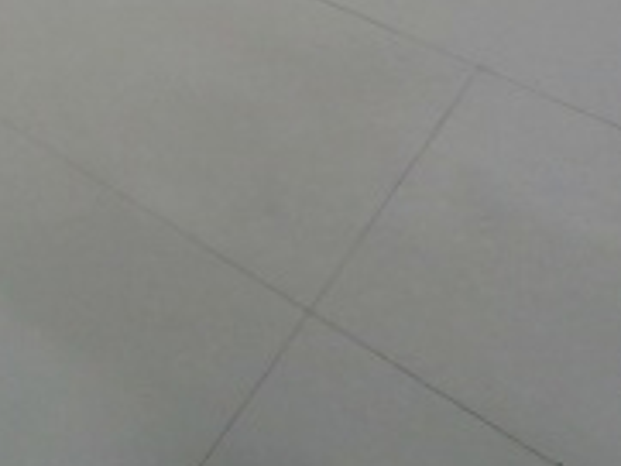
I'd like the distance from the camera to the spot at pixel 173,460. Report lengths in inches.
6.9 in
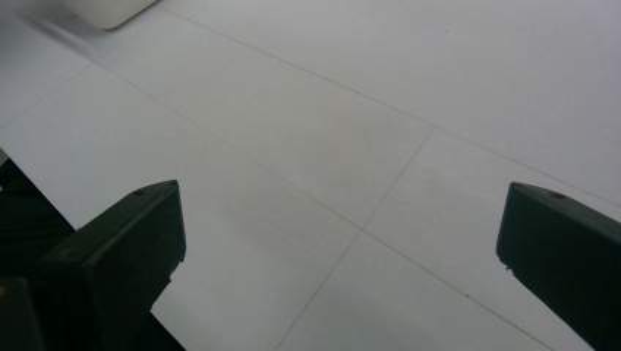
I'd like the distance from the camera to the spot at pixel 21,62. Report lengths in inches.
12.7 in
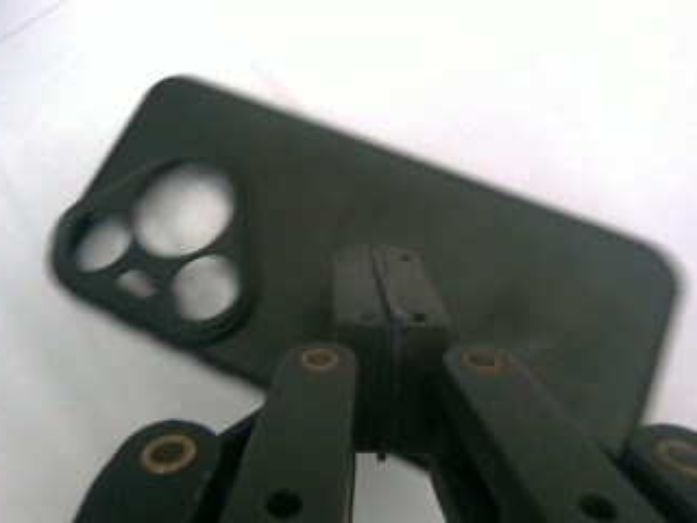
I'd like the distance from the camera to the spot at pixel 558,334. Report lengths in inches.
4.9 in
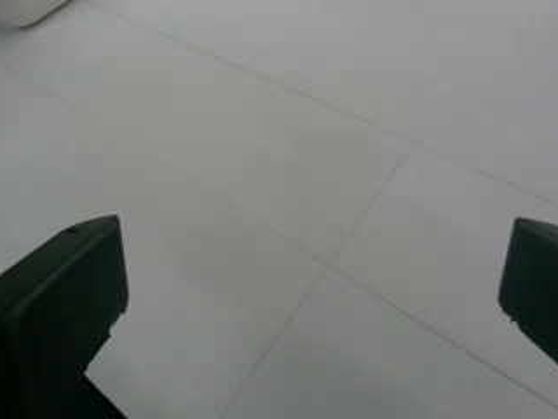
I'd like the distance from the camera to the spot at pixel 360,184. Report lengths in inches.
8.4 in
